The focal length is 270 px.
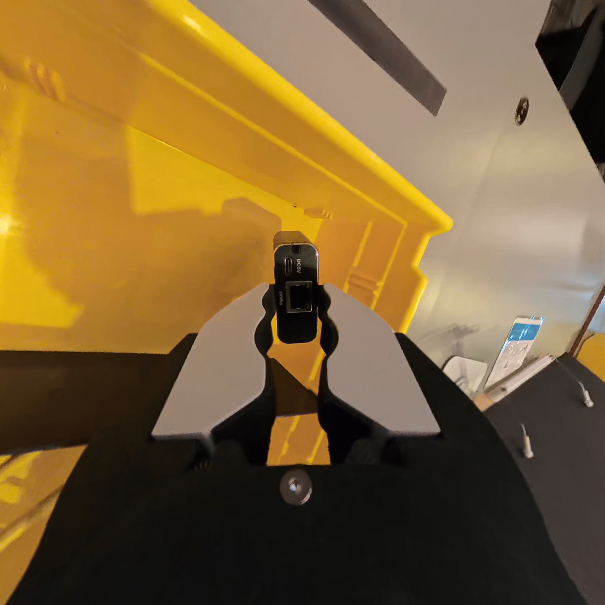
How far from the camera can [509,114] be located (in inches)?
14.51

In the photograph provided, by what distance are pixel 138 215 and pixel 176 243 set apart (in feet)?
0.083

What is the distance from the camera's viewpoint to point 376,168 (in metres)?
0.111

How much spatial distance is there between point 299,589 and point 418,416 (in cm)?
4.3

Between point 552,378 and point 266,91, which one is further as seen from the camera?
point 552,378

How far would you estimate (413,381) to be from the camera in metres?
0.077

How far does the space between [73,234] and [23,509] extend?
184mm

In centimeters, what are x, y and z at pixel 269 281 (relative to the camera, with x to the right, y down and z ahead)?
(-2.7, -1.7, 21.5)

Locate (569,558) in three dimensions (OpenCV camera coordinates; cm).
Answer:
(29.6, 28.4, 30.1)

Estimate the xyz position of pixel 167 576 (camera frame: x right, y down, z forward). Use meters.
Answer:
(-0.020, 0.041, 0.040)

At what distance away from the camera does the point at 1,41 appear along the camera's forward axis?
0.091m

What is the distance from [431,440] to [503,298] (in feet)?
2.142

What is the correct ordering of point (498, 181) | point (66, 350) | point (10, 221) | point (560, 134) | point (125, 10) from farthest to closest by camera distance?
1. point (560, 134)
2. point (498, 181)
3. point (66, 350)
4. point (10, 221)
5. point (125, 10)

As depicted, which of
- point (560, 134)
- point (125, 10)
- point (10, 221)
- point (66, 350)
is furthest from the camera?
point (560, 134)

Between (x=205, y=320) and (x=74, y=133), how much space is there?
124mm

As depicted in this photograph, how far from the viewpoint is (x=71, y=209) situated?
0.136 meters

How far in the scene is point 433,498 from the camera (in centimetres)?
4.9

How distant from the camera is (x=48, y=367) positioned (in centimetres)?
13.8

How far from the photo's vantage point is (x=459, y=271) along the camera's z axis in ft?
1.427

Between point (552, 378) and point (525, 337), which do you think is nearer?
point (552, 378)

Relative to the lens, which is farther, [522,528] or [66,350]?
[66,350]

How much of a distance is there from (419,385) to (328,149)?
0.092 meters

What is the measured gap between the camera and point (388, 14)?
198 millimetres
